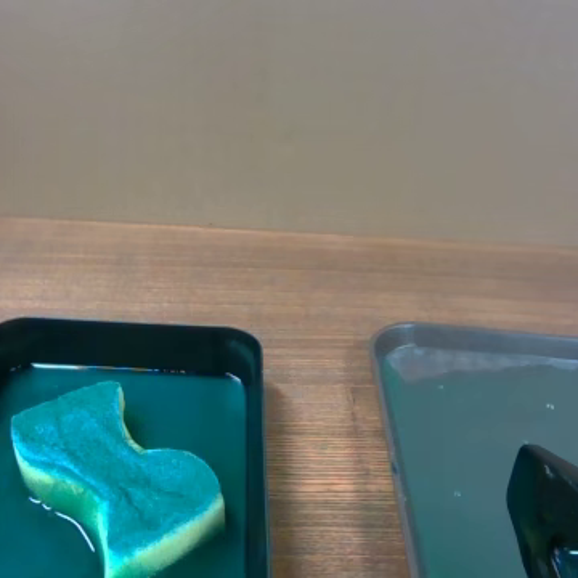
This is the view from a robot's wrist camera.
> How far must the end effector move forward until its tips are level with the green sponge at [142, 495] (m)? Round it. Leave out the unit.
0.11
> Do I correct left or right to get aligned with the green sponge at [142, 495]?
left
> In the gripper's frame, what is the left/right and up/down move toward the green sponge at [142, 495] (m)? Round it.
left 0.05 / down 0.13
